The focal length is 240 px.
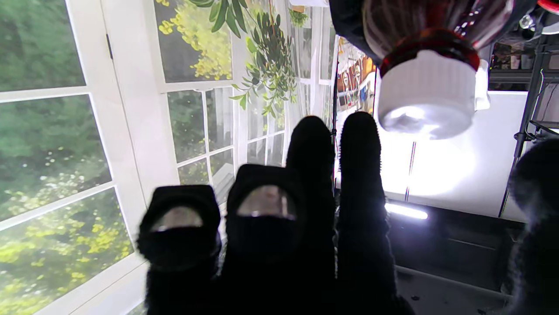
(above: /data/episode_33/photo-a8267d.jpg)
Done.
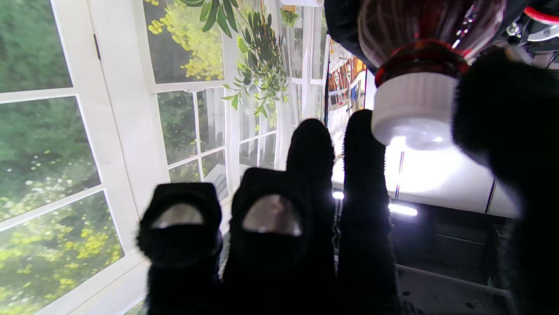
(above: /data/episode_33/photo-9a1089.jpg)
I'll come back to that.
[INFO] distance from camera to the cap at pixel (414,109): 7 centimeters.
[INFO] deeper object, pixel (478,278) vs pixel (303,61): Pixel (478,278).
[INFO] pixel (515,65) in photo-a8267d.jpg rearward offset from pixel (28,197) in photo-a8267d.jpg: 204 centimeters.
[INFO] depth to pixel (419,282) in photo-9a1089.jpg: 278 centimeters.
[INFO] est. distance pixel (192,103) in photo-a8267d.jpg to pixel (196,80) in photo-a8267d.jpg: 5 centimeters.
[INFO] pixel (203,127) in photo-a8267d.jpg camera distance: 60 centimeters.
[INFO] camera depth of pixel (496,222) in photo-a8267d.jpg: 289 centimeters.
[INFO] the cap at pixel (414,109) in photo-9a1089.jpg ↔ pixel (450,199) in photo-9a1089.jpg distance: 357 centimeters.
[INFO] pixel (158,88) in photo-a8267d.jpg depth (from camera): 47 centimeters.
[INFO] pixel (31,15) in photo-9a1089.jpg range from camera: 31 centimeters.
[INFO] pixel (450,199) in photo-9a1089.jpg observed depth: 296 centimeters.
